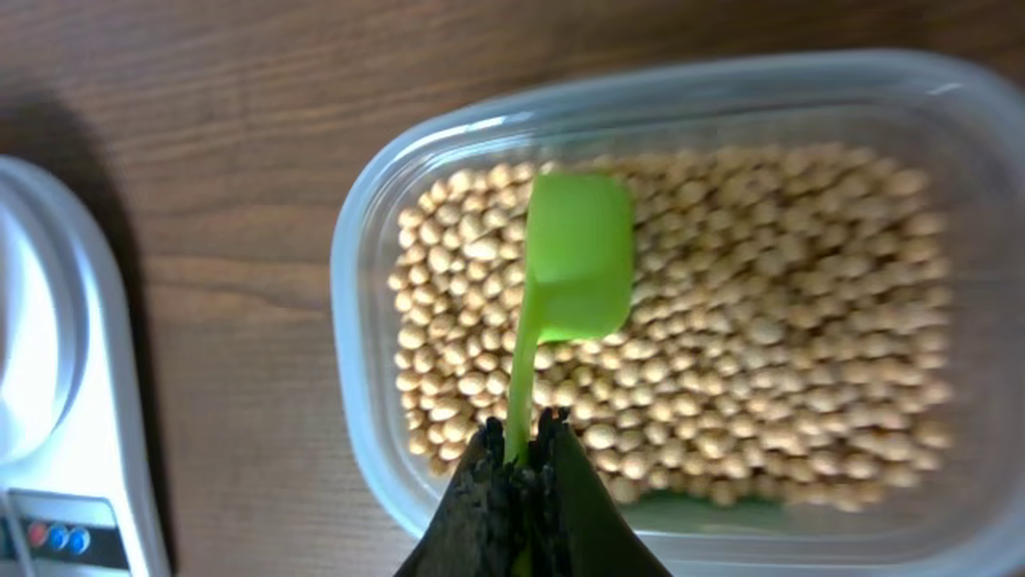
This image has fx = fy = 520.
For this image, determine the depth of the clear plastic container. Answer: approximately 100 mm
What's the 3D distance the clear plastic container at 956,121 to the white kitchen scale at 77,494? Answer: approximately 346 mm
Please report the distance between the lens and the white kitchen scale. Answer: approximately 241 mm
